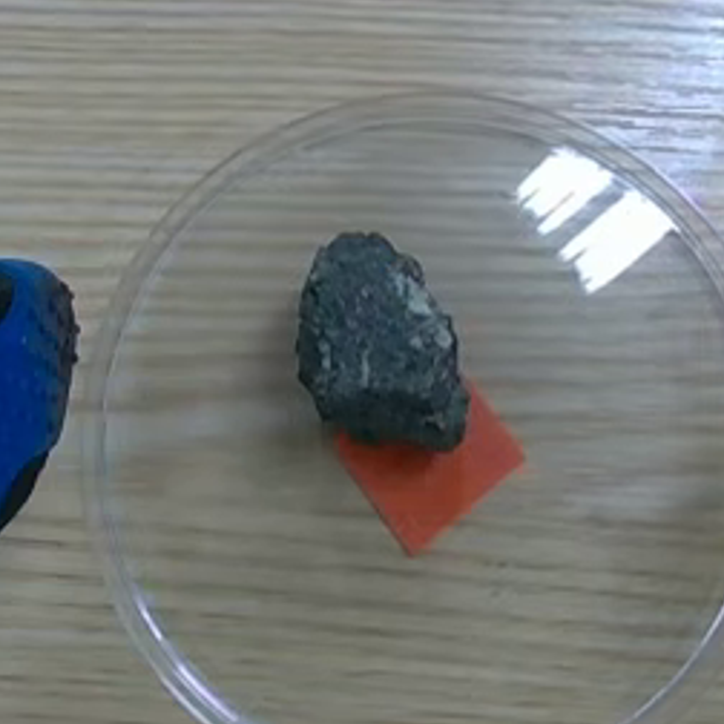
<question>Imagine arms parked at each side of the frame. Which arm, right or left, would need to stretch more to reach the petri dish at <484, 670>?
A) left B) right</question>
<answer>A</answer>
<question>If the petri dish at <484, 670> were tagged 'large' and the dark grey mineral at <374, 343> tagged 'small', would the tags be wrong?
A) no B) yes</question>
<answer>A</answer>
